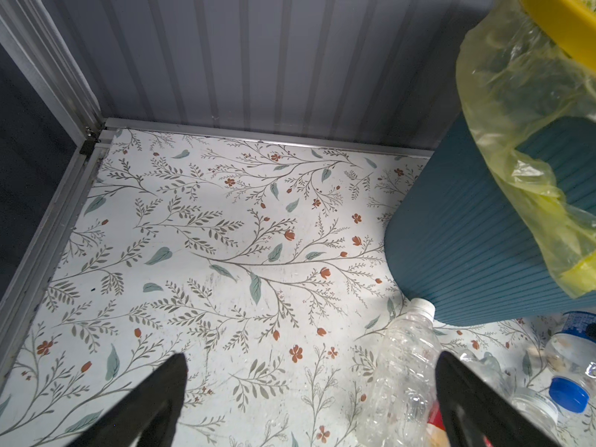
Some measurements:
Pixel (463,292) has a depth from the camera of 26.5 centimetres.
A straight line from pixel (384,392) to pixel (206,61) would be 49.5 centimetres long.
Between pixel (506,58) and pixel (384,392), the one more in the foreground is pixel (506,58).
By my estimate, pixel (206,61) is 39.1 centimetres from the camera.
